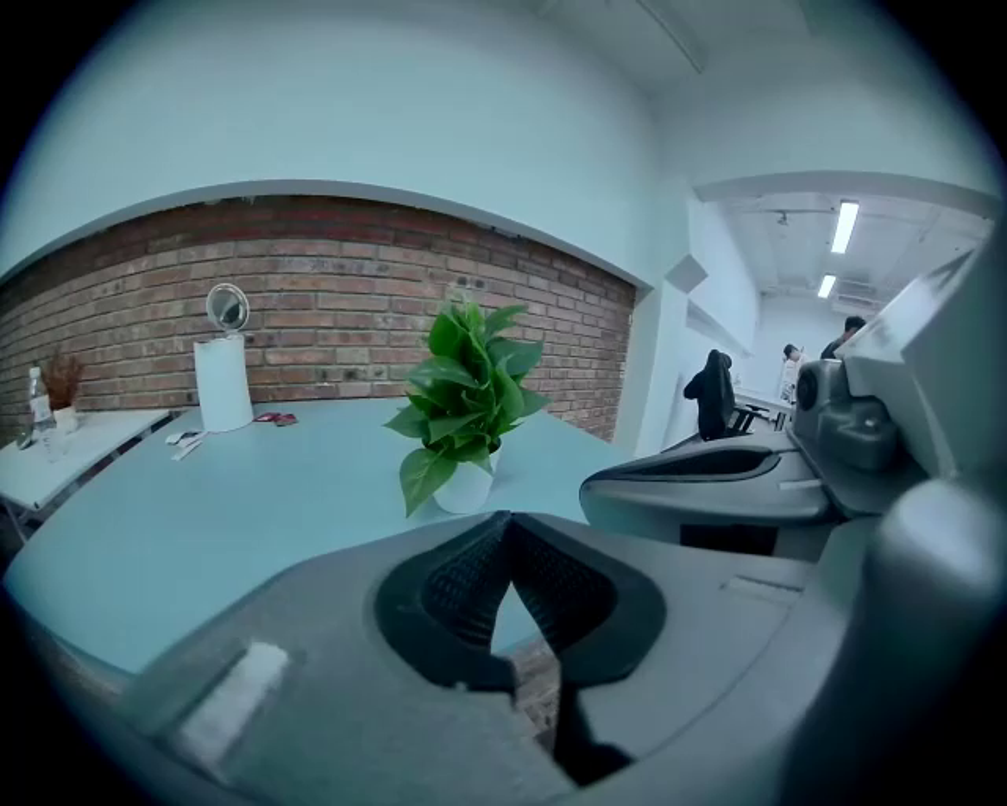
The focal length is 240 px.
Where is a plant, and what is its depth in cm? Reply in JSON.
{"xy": [464, 397], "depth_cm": 23.2}
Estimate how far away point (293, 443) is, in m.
0.391
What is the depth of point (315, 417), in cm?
52.1
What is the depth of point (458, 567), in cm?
6.5
